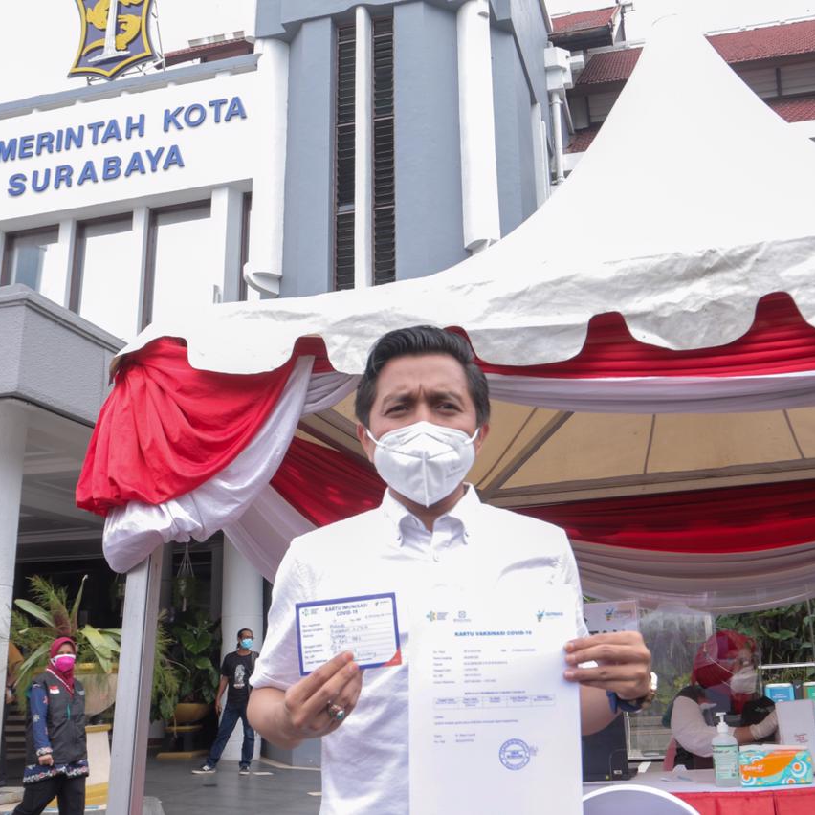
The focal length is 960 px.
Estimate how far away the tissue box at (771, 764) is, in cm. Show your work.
Endpoints: (739, 768), (812, 766)
Physical size ≈ 27.5 cm
Size in pixels = √((812 - 739)² + (768 - 766)²) = 73 px
Depth = focal length × physical size / size in pixels = 960 × 27.5 / 73 = 361.6 cm
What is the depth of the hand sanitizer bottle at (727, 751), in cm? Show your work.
Endpoints: (721, 716), (724, 786)
Physical size ≈ 27.4 cm
Size in pixels = √((724 - 721)² + (786 - 716)²) = 70 px
Depth = focal length × physical size / size in pixels = 960 × 27.4 / 70 = 375.8 cm
